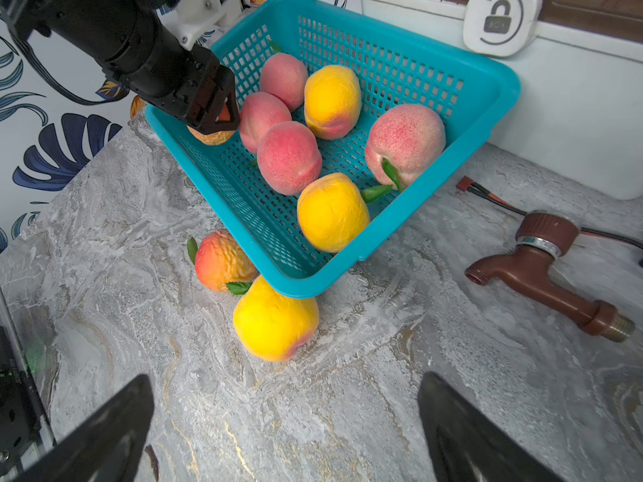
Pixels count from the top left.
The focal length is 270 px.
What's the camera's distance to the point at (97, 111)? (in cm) I'd estimate 50.6 centimetres.
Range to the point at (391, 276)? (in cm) Somewhere near 30.0 centimetres.
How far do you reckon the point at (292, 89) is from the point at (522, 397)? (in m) Around 0.396 metres.
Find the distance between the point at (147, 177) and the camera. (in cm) I'd say 43.3 centimetres.
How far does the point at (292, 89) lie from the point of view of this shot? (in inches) It's roughly 14.6 inches from the lens.
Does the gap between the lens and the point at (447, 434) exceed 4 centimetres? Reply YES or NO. YES
